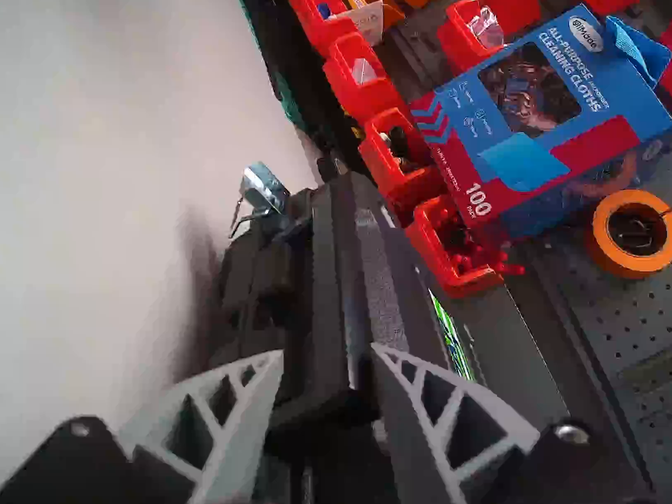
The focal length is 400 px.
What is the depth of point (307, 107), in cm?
70.4
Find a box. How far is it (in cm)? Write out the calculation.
Location: (554, 126)
Edges: (449, 191), (639, 74)
Span in pixels = √((639 − 449)² + (191 − 74)²) = 223 px
Physical span ≈ 23.6 cm
Distance from the camera = focal length × physical span ÷ span in pixels = 400 × 23.6 ÷ 223 = 42.3 cm
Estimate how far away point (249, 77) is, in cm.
54.1
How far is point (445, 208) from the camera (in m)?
0.460
